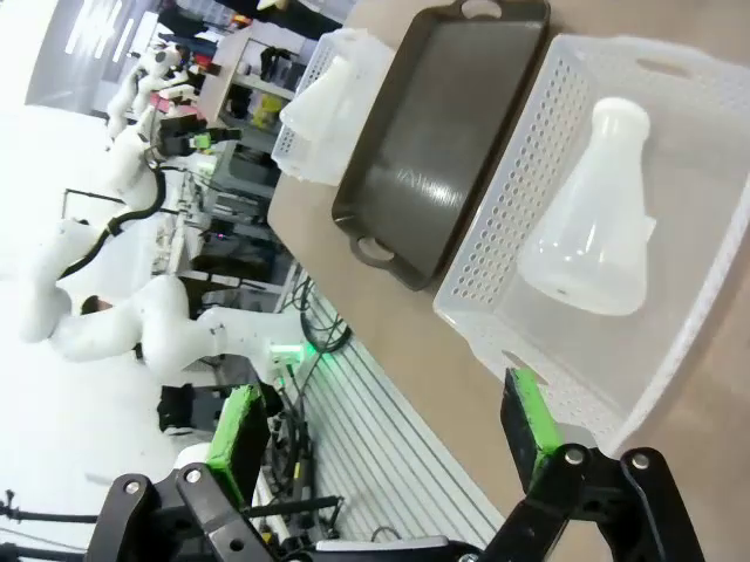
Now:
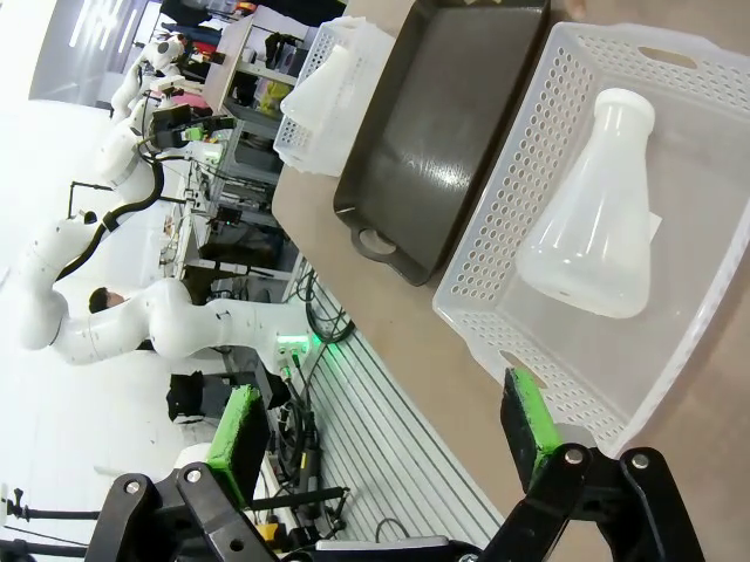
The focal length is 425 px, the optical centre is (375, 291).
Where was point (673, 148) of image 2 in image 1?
[666, 154]
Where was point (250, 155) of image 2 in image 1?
[243, 167]
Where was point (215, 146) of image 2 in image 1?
[209, 158]
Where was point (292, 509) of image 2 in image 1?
[285, 519]
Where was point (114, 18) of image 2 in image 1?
[111, 26]
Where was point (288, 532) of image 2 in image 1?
[281, 541]
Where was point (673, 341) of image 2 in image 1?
[669, 338]
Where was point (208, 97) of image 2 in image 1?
[203, 109]
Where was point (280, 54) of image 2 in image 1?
[275, 68]
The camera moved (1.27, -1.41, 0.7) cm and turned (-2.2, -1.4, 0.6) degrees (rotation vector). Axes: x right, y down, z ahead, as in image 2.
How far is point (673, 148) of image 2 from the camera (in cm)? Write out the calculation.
In image 1: (666, 154)
Lens distortion: too large to triangulate
Estimated depth ≈ 27.5 cm
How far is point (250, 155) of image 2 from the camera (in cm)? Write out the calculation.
In image 1: (243, 167)
Lens distortion: too large to triangulate
Estimated depth ≈ 296.7 cm
